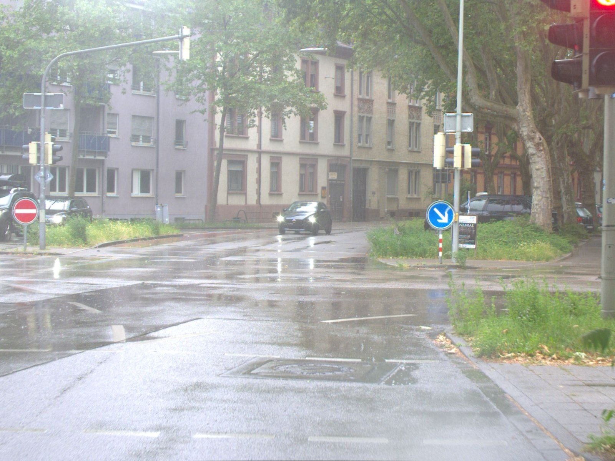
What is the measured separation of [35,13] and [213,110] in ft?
40.6

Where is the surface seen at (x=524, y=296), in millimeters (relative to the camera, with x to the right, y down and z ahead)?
(2244, 674, 13668)

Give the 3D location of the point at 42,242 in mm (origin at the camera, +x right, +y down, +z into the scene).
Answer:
(-7602, 348, 37687)

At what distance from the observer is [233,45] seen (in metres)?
65.7

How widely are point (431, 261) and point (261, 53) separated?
127ft

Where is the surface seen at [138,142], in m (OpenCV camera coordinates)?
(-8.91, -4.63, 69.37)

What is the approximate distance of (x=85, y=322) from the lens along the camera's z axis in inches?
1290

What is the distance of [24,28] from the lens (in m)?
54.6

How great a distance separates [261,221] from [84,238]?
34.7m

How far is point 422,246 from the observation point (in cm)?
3508

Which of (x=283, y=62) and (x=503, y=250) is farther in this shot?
(x=283, y=62)

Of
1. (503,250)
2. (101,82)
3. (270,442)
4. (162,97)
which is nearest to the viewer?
(270,442)

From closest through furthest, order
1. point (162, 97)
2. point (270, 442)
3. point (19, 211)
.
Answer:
point (270, 442) < point (19, 211) < point (162, 97)

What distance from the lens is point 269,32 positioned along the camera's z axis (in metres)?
66.6

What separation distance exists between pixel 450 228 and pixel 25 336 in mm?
10818

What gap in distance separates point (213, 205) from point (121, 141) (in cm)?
900

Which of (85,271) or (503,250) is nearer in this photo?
(85,271)

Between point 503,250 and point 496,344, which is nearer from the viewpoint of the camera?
point 496,344

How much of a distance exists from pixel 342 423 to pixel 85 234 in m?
30.3

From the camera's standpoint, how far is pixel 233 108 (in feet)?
251

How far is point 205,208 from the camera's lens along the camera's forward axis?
2936 inches

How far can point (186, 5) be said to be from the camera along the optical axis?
58.6 m

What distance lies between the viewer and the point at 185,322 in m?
14.8
